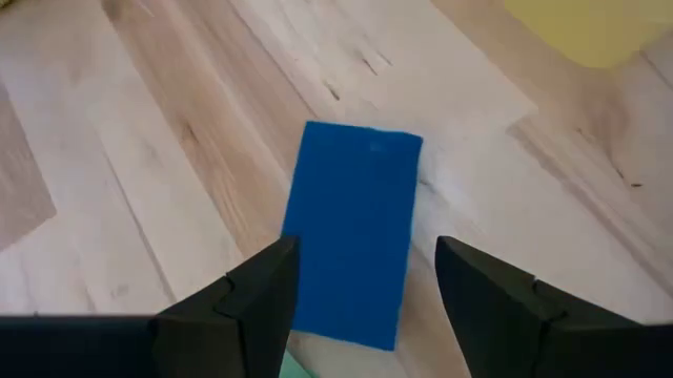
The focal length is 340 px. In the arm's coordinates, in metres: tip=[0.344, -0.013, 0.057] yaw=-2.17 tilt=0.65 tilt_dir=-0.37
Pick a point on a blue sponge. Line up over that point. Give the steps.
Blue sponge: at (349, 213)
Going straight down, the gripper lands at: (378, 260)
Error right in the picture: about -0.014 m
Error up in the picture: about 0.022 m
Picture right, in the arm's axes = (cos(yaw), sin(yaw)) = (cos(-2.17), sin(-2.17)) = (-0.564, -0.826)
Picture up, in the arm's axes = (-sin(yaw), cos(yaw)) = (0.826, -0.564)
Move = error right * picture right + error up * picture up = -0.014 * (-0.564, -0.826) + 0.022 * (0.826, -0.564) = (0.026, -0.001) m
Target = tip + move = (0.344, -0.013) + (0.026, -0.001) = (0.370, -0.014) m
Length of the move = sqrt(0.026^2 + (-0.001)^2) = 0.026 m
Already lined up (within 0.02 m)? 0.026 >= 0.02, so no
